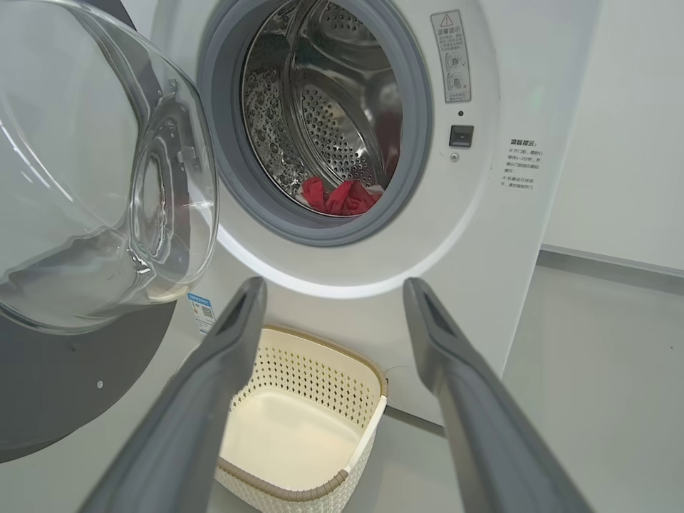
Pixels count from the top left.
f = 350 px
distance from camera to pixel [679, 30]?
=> approximately 663 millimetres
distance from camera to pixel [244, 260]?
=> approximately 559 millimetres
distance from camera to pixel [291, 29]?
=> approximately 732 millimetres
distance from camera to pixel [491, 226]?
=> approximately 381 millimetres
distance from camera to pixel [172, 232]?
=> approximately 338 millimetres
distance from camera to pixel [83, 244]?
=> approximately 249 millimetres
